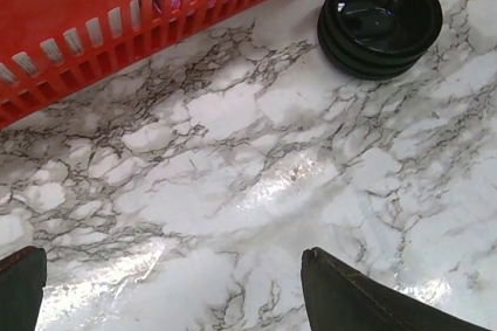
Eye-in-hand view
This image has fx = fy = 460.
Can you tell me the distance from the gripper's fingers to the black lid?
The gap from the gripper tips to the black lid is around 0.323 metres.
